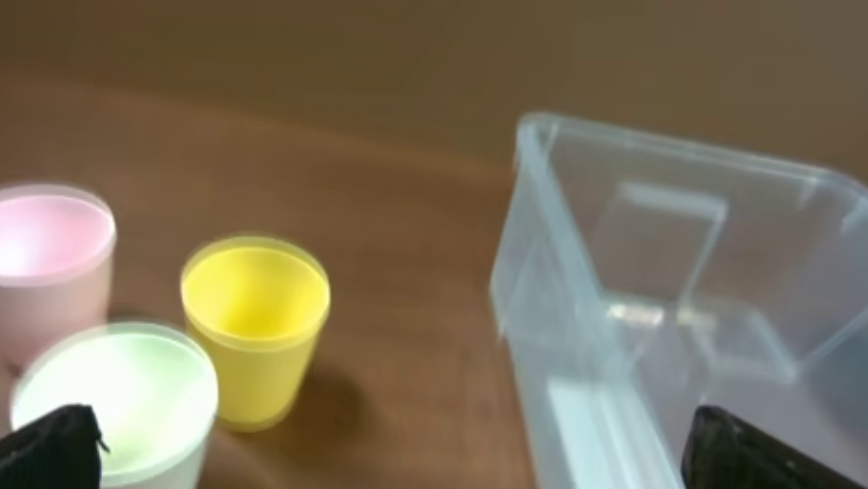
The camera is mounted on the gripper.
Query: If this photo were flipped horizontally, left to right, would the yellow cup at (254, 281) be on the right or left side of the pink cup at (29, 234)? Answer in JSON.
Result: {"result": "left"}
Query: Working left-to-right across the frame, which of the yellow cup at (254, 281) and the pink cup at (29, 234) gets handled last, the pink cup at (29, 234) or the yellow cup at (254, 281)? Answer in JSON.
Result: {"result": "the yellow cup"}
